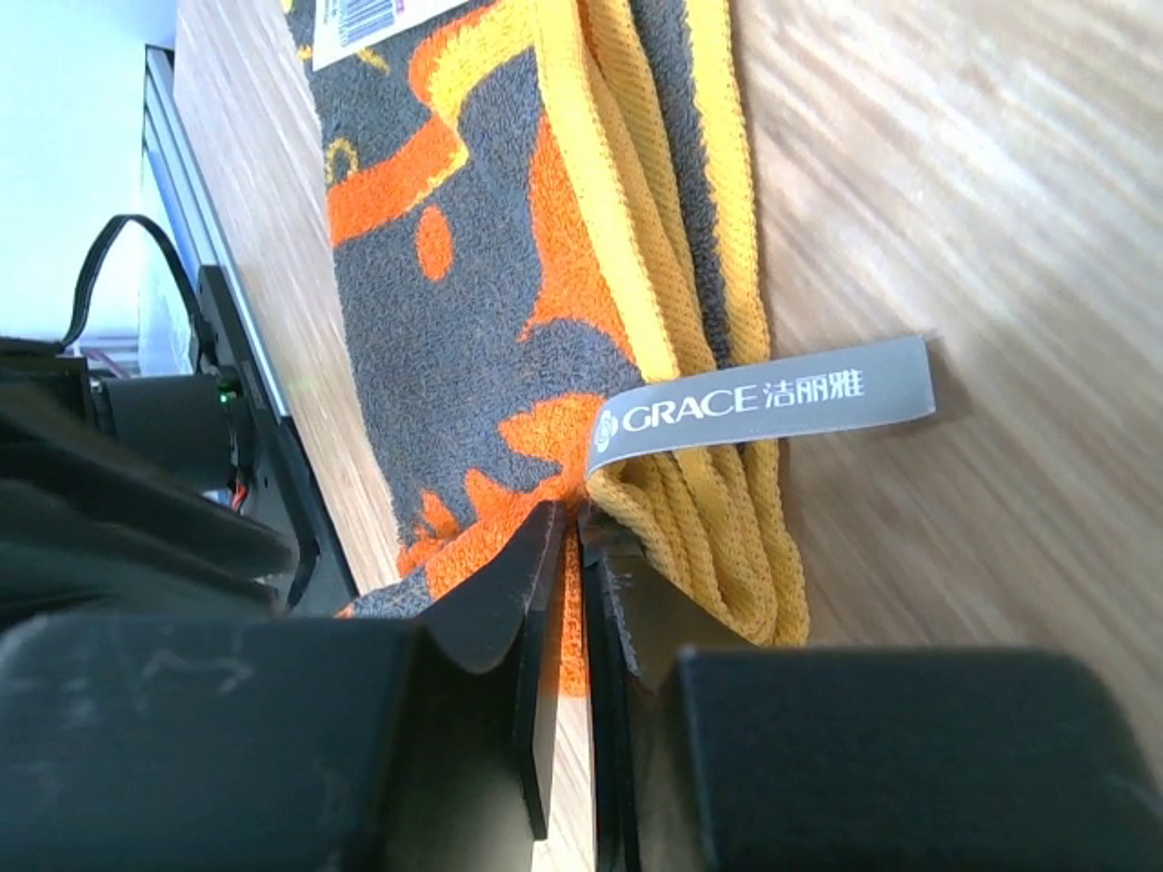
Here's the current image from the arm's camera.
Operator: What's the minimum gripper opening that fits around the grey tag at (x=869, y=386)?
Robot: 12mm.
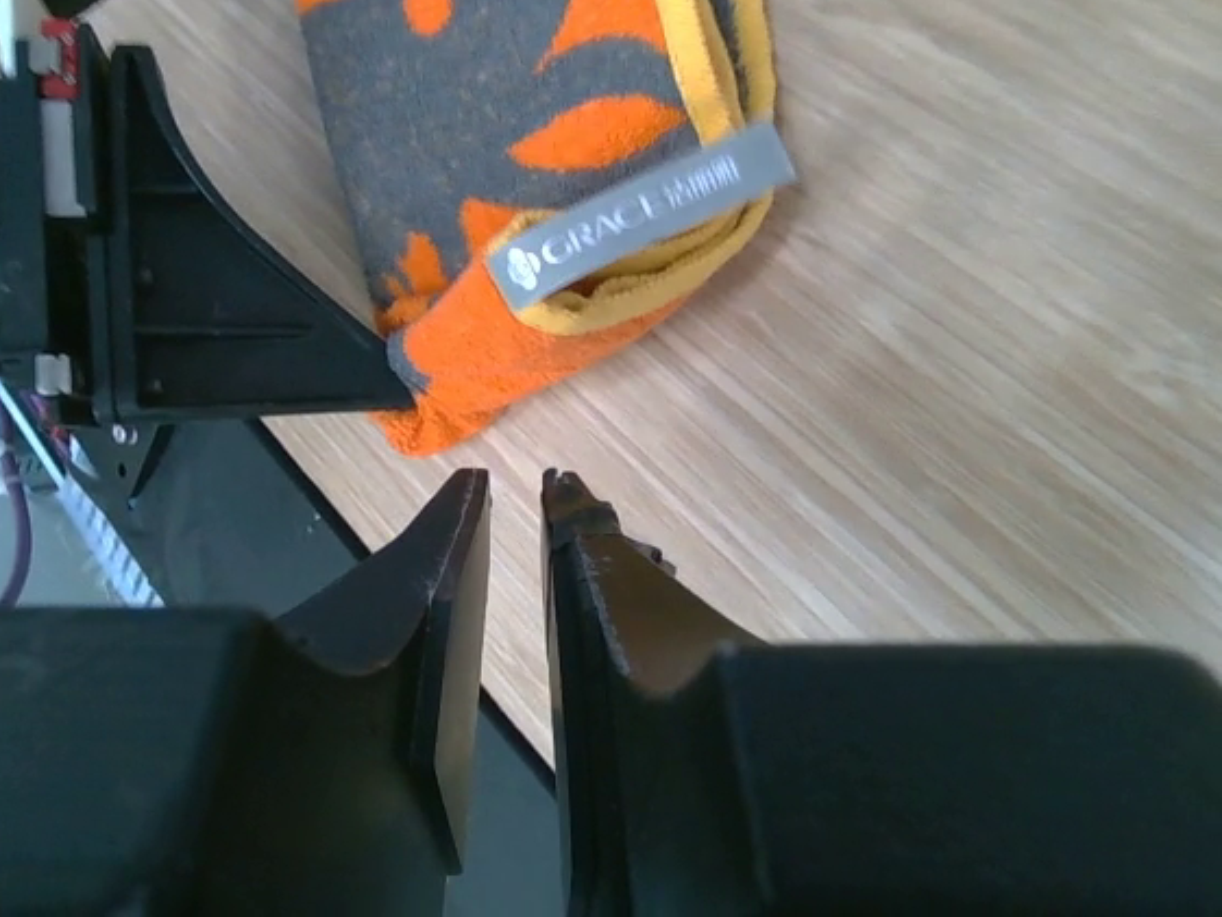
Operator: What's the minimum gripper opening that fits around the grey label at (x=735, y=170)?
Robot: 14mm.
